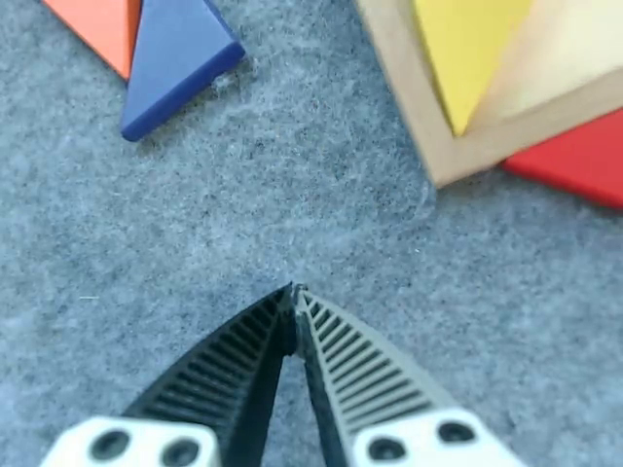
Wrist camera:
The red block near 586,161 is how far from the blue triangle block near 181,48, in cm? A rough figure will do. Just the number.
12
